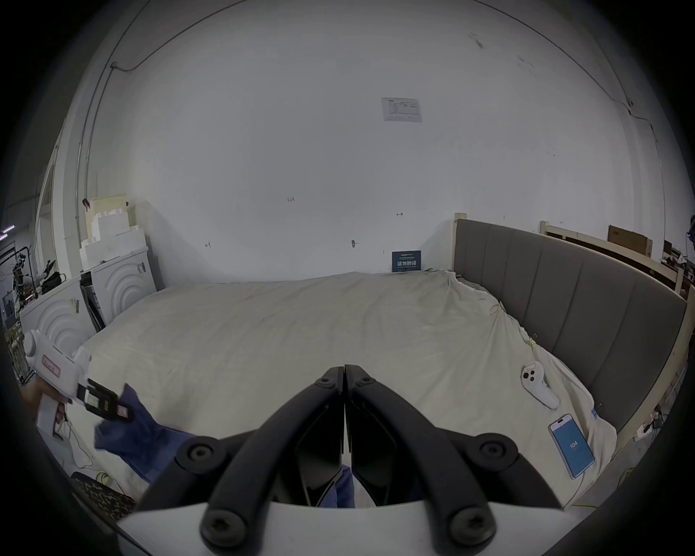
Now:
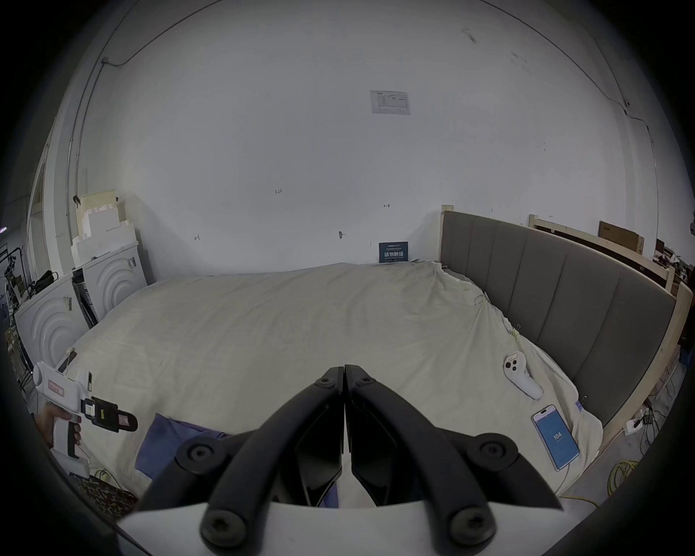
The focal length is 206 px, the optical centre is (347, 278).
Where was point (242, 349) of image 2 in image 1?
[255, 360]
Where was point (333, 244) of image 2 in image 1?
[345, 253]
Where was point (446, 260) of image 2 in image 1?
[460, 269]
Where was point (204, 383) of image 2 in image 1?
[215, 394]
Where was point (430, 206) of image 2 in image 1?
[443, 215]
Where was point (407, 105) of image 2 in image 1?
[418, 113]
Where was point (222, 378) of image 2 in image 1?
[234, 389]
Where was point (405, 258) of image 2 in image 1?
[418, 268]
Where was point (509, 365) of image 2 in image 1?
[527, 375]
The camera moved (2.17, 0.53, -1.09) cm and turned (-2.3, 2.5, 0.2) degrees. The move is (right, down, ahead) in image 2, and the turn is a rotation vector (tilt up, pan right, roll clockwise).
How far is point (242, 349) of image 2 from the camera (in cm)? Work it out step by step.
Match in image 1: (255, 360)
Lens distortion: too large to triangulate
Estimated depth ~ 52.1 cm
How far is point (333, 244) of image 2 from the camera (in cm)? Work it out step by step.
Match in image 1: (345, 253)
Lens distortion: small
Without the rotation = (345, 253) rotated by (2.3, -2.5, -0.2) degrees = (336, 245)
Disparity in x = 336 - 333 = 3 px, too small to triangulate
Estimated depth ~ 119.0 cm
